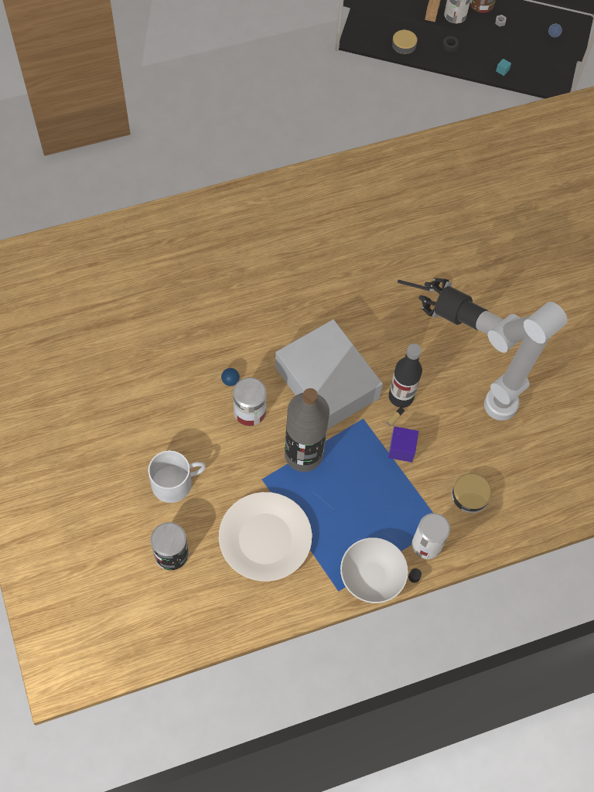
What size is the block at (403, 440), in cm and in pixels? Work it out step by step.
Real size ≈ 7.0 cm
Endpoints: (400, 459), (406, 429)
Size in pixels = √((406 - 400)² + (459 - 429)²) = 31 px
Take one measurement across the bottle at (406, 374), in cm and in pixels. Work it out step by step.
Real size ≈ 5.6 cm
Endpoints: (395, 372), (419, 378)
Size in pixels = √((419 - 395)² + (378 - 372)²) = 25 px
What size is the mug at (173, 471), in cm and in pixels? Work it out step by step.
Real size ≈ 10.6 cm
Endpoints: (156, 496), (184, 456)
Size in pixels = √((184 - 156)² + (496 - 456)²) = 49 px
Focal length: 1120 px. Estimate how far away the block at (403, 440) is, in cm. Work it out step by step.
Depth = focal length · real size / size in pixels = 1120 · 7.0 / 31 = 252.9 cm
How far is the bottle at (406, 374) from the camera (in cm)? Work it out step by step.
Depth = focal length · real size / size in pixels = 1120 · 5.6 / 25 = 250.9 cm
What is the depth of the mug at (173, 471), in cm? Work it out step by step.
Depth = focal length · real size / size in pixels = 1120 · 10.6 / 49 = 242.3 cm
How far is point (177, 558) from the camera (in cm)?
235.5
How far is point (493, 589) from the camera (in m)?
3.113
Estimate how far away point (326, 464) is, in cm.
254.2
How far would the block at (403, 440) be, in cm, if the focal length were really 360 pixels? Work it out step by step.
Depth = focal length · real size / size in pixels = 360 · 7.0 / 31 = 81.3 cm
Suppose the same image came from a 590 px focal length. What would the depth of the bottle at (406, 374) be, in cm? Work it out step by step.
Depth = focal length · real size / size in pixels = 590 · 5.6 / 25 = 132.2 cm
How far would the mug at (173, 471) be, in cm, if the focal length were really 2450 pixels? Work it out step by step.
Depth = focal length · real size / size in pixels = 2450 · 10.6 / 49 = 530.0 cm
